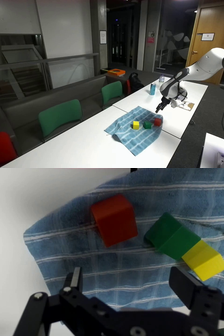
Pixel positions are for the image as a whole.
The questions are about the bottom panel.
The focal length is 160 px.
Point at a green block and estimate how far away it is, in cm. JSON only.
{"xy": [173, 235], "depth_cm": 23.8}
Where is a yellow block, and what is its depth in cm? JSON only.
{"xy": [204, 260], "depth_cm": 28.7}
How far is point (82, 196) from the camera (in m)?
0.234
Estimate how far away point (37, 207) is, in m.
0.242
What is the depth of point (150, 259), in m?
0.327
